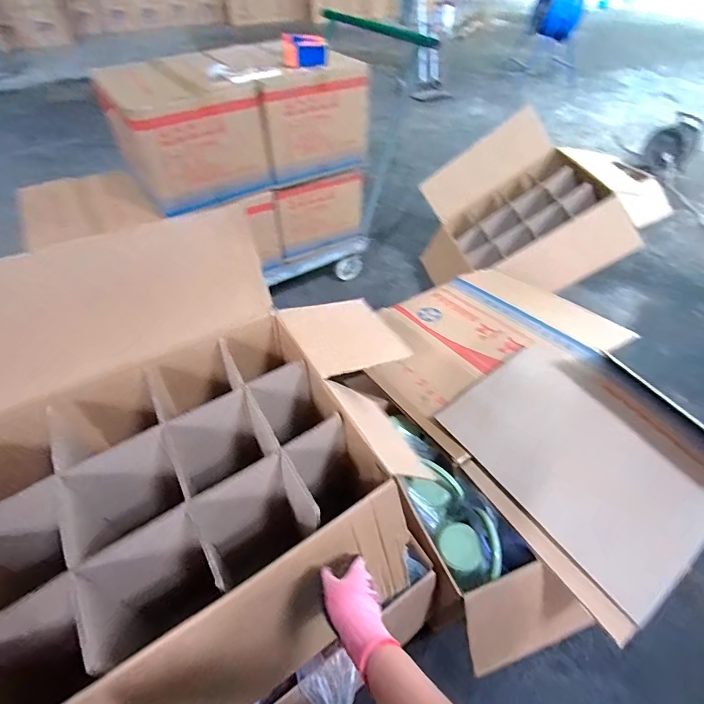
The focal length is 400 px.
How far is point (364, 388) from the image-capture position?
4.369 feet

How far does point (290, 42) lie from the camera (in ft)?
4.912

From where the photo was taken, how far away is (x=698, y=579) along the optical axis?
4.185 feet

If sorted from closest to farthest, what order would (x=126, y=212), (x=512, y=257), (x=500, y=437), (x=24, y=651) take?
(x=24, y=651) < (x=500, y=437) < (x=126, y=212) < (x=512, y=257)

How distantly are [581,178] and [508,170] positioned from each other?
1.017ft

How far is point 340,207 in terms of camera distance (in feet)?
6.103

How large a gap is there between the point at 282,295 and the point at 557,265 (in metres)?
1.247

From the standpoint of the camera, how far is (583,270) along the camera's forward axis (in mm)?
1606

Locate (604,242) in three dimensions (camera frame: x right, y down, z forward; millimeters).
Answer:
(974, -422, 1553)

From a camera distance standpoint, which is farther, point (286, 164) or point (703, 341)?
point (703, 341)

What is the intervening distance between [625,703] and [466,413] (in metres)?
0.806

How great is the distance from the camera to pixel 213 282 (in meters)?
0.762

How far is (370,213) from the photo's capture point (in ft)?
6.425

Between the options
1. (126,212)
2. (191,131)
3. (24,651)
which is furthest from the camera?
(126,212)

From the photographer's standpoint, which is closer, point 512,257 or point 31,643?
point 31,643

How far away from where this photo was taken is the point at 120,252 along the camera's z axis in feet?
2.038

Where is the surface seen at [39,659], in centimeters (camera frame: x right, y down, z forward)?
(-41.9, 41.1, 53.8)

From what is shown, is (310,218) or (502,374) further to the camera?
(310,218)

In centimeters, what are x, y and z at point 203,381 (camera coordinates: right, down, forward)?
(-31.0, 6.2, 83.9)

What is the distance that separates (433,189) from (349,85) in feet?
1.994

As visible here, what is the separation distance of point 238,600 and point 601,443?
0.905 meters

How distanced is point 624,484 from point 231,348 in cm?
94.3

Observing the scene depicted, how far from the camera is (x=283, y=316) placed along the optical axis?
0.834m
